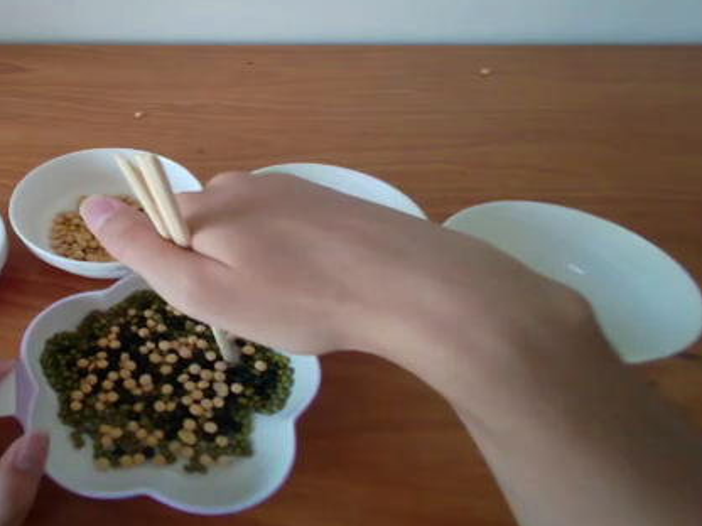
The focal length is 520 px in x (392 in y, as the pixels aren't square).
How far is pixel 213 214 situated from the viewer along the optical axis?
169mm

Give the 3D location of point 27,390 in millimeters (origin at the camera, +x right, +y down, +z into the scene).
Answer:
(-144, 84, 225)

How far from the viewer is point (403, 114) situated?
486 millimetres

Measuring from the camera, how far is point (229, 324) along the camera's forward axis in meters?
0.16

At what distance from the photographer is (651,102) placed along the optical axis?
1.867 ft

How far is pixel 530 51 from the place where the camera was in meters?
0.60

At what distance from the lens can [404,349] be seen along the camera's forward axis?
166mm

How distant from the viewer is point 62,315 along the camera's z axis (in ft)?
0.89

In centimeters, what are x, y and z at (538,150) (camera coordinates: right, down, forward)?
(13.4, -12.0, 49.0)

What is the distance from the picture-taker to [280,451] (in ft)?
0.84

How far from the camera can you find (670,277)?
0.35 meters

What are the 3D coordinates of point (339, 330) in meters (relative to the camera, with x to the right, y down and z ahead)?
(-0.005, 0.025, 0.166)
